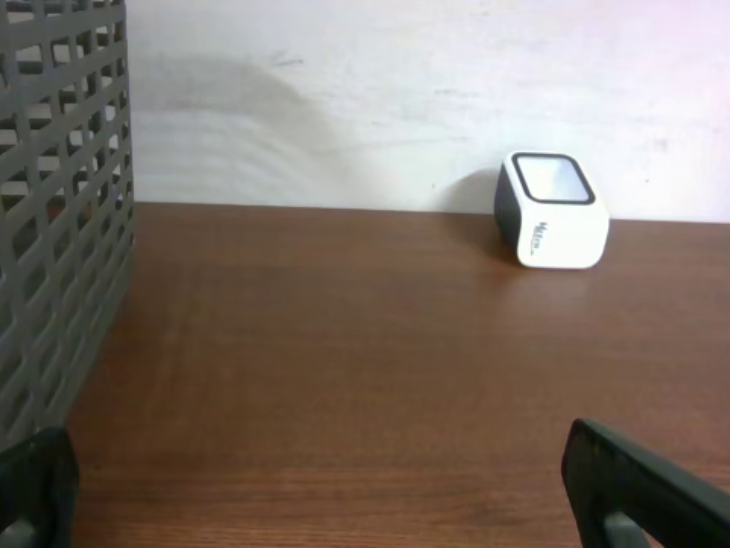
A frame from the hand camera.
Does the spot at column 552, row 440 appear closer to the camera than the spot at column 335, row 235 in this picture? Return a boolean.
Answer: true
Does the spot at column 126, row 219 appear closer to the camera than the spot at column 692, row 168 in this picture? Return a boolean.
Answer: true
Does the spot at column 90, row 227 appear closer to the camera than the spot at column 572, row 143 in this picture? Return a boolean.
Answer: true
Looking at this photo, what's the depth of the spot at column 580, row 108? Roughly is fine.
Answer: 598 millimetres
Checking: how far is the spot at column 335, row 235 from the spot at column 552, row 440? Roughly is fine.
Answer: 325 millimetres
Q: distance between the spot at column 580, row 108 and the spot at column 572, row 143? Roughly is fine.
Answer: 41 millimetres
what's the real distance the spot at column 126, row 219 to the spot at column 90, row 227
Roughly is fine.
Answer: 80 millimetres
